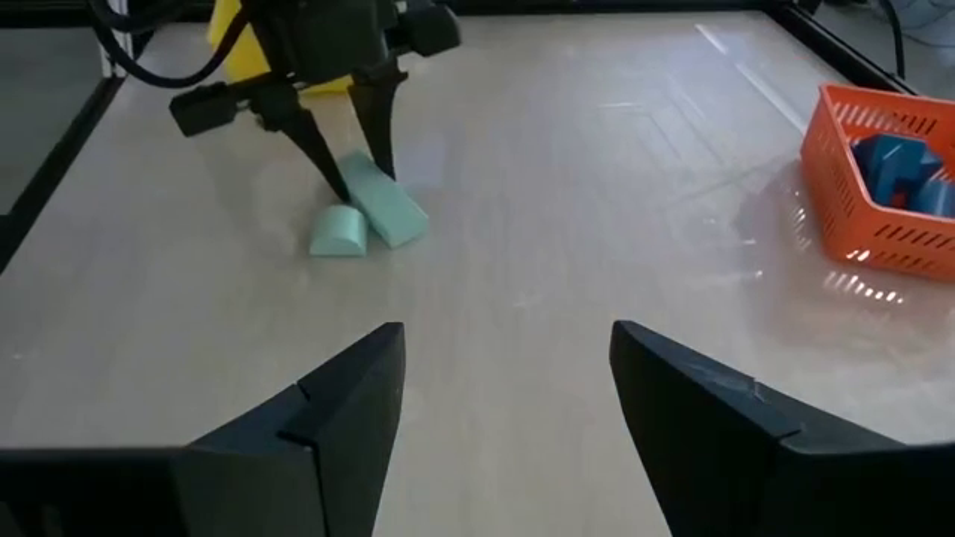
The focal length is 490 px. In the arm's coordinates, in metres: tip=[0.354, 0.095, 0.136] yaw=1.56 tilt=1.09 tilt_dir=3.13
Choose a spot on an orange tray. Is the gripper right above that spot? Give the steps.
Orange tray: pixel (884, 237)
Going straight down, the gripper lands at: (497, 520)
Error right in the picture ≈ 0.243 m
Error up in the picture ≈ 0.154 m
Picture right, in the arm's axes = (cos(yaw), sin(yaw)) = (cos(1.56), sin(1.56)) = (0.011, 1.000)
Picture up, in the arm's axes = (-sin(yaw), cos(yaw)) = (-1.000, 0.011)
Move = error right × picture right + error up × picture up = 0.243 × (0.011, 1.000) + 0.154 × (-1.000, 0.011) = (-0.151, 0.245) m
New position = tip + move = (0.354, 0.095) + (-0.151, 0.245) = (0.203, 0.340) m
Distance to move = √((-0.151)² + 0.245²) = 0.288 m
Lined up (within 0.02 m)? 0.288 ≥ 0.02, so no
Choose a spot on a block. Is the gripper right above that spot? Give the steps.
Block: pixel (396, 217)
Going straight down, the gripper lands at: (497, 520)
Error right in the picture ≈ -0.065 m
Error up in the picture ≈ 0.185 m
Picture right, in the arm's axes = (cos(yaw), sin(yaw)) = (cos(1.56), sin(1.56)) = (0.011, 1.000)
Picture up, in the arm's axes = (-sin(yaw), cos(yaw)) = (-1.000, 0.011)
Move = error right × picture right + error up × picture up = -0.065 × (0.011, 1.000) + 0.185 × (-1.000, 0.011) = (-0.186, -0.063) m
New position = tip + move = (0.354, 0.095) + (-0.186, -0.063) = (0.168, 0.032) m
Distance to move = √((-0.186)² + (-0.063)²) = 0.196 m
Lined up (within 0.02 m)? 0.196 ≥ 0.02, so no
